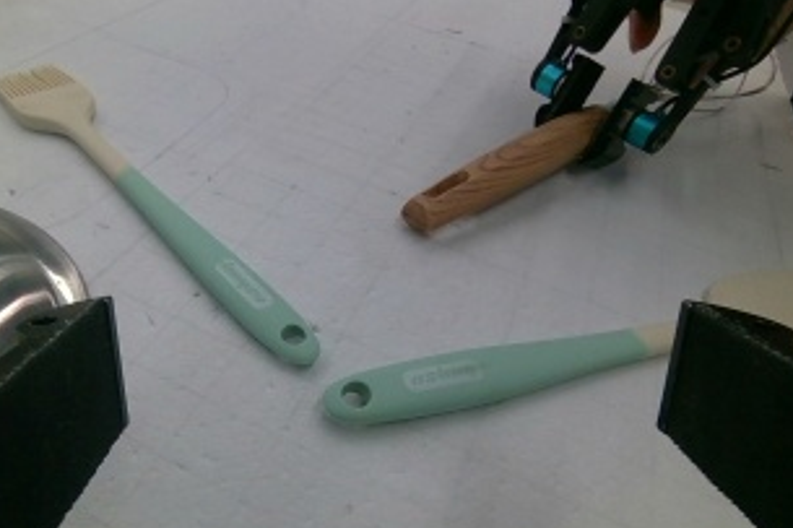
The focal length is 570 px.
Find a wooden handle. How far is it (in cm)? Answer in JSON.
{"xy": [505, 170], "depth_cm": 22.9}
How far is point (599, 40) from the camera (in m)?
0.256
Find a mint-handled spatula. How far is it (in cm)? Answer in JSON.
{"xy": [45, 100], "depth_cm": 24.1}
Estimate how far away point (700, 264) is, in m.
0.227
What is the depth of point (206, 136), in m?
0.247
